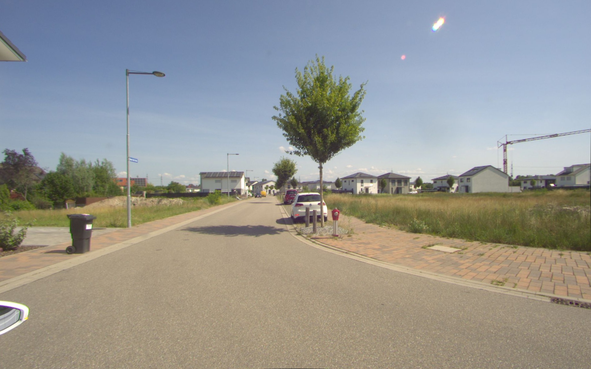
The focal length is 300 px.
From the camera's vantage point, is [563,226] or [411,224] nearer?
[563,226]

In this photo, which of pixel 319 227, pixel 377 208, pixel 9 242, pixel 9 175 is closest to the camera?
pixel 9 242

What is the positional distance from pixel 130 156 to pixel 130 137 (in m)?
0.79

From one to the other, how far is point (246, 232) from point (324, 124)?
16.5 ft

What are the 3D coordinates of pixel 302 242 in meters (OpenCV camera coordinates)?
(0.21, 1.62, 9.69)

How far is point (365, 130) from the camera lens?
40.5 ft

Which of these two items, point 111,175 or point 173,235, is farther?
point 111,175

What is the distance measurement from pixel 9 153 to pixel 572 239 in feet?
193

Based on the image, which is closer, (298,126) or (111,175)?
(298,126)

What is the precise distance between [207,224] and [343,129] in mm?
7855

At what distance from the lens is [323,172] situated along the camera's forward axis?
12.4 m

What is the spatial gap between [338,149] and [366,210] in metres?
6.63

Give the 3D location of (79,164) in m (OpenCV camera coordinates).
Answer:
(-42.19, -4.88, 58.88)

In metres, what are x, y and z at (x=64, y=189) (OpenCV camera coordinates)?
(-37.23, -0.06, 48.70)

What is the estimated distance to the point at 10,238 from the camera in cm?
765

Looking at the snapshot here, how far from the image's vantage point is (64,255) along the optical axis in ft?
23.6

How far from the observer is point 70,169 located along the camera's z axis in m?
62.0

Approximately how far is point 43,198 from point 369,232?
56493mm

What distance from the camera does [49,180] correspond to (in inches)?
1924

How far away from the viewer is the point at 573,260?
6441 millimetres

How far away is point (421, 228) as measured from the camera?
10473mm

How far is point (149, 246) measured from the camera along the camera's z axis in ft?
28.4

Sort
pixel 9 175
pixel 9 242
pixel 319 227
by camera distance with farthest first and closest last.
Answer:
pixel 9 175, pixel 319 227, pixel 9 242
